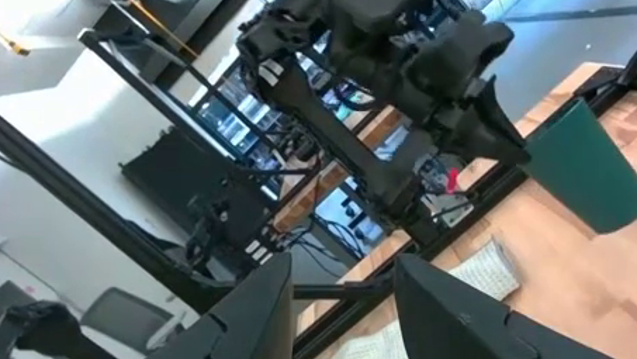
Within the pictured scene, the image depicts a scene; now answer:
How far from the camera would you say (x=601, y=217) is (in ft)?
1.37

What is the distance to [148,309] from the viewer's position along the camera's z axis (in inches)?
100.85

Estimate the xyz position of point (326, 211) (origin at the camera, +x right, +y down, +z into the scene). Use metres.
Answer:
(0.035, 0.142, 1.998)

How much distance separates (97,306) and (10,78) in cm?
260.8

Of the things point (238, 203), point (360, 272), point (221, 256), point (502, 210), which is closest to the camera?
point (502, 210)

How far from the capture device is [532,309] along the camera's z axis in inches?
20.55

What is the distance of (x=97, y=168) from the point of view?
4414mm

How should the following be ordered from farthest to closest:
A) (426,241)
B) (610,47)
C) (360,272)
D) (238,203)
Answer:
(610,47) → (238,203) → (360,272) → (426,241)

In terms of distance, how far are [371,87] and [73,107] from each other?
4919mm

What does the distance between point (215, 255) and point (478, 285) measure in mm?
1487

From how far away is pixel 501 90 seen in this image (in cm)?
337.6

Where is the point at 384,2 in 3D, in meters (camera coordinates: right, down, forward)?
(0.051, -0.137, 0.360)

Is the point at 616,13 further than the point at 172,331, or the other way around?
the point at 616,13

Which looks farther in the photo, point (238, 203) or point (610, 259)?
point (238, 203)

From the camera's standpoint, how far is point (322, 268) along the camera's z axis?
1.99 m

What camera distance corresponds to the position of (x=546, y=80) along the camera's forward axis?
2920 millimetres

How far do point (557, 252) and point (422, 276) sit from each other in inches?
21.37

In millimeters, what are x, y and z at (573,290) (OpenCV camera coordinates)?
(278, 121, 498)

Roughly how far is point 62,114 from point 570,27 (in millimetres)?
4548

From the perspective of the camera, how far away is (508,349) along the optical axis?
0.06 m

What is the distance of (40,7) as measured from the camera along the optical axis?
3.65 metres

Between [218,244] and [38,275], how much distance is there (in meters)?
3.31
